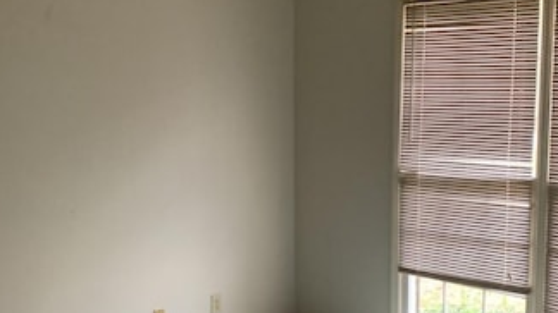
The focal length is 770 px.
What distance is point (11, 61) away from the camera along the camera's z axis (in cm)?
366

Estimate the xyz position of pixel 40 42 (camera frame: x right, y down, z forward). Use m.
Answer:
(-1.17, -0.56, 3.75)

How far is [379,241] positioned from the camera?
450 centimetres

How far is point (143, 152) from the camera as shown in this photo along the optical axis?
4.20 m

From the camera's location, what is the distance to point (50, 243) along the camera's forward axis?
3861 millimetres

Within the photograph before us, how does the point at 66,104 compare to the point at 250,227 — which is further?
the point at 250,227

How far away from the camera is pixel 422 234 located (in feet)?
14.1

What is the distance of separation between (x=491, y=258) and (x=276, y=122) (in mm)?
1592

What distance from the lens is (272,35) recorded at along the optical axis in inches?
188

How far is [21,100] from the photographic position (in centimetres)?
371

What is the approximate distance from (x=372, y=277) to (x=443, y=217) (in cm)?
63

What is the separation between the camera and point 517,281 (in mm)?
3903

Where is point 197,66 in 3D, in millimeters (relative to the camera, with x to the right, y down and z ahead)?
(-470, -516, 4397)

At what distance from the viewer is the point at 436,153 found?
418 centimetres

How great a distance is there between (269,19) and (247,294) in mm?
1719

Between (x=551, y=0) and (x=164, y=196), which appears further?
(x=164, y=196)

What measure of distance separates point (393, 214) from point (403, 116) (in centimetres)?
57

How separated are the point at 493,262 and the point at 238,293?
158 cm

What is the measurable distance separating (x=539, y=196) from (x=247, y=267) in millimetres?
1850

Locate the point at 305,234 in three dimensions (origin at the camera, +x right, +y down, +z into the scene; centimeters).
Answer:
(17, 51, 495)
